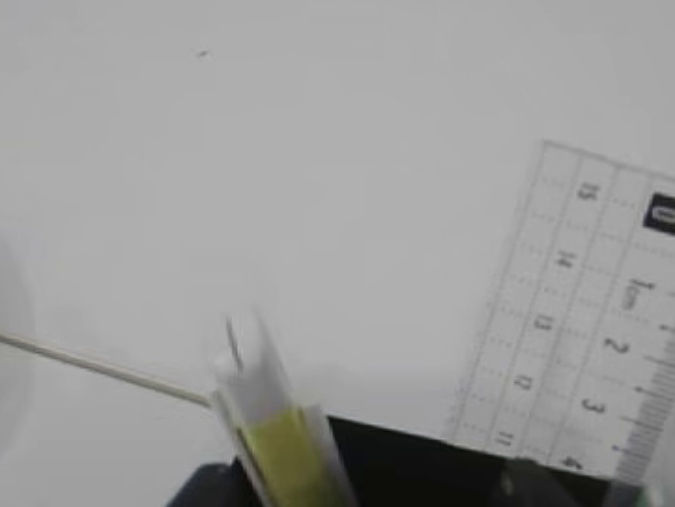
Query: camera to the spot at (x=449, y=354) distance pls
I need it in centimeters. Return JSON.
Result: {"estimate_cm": 28.1}
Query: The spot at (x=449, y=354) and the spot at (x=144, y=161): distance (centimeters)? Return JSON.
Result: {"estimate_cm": 15.7}
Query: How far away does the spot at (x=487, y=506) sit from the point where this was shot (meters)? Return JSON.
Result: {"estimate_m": 0.137}
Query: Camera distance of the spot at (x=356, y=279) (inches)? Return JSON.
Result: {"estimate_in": 12.2}
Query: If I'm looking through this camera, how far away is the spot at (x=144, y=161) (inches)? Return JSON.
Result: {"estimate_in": 14.5}
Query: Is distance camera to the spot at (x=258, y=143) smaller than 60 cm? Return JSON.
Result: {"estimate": true}
